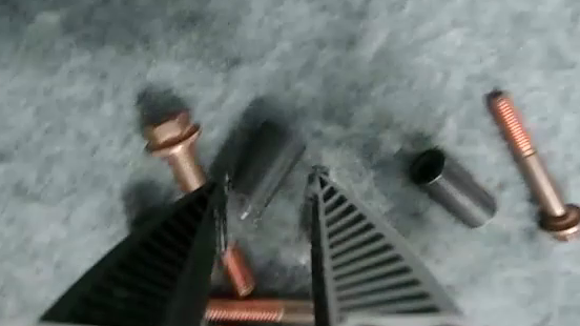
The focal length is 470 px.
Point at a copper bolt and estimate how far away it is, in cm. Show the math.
Location: (558, 217)
Edges: (487, 103), (573, 237)
Size in pixels = sqrt((573 - 487)^2 + (237 - 103)^2) = 159 px
Actual size ≈ 6.9 cm
Distance = focal length * actual size / size in pixels = 470 * 6.9 / 159 = 20.4 cm
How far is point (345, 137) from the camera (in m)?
0.184
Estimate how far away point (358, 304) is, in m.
0.079
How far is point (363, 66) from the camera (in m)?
0.183
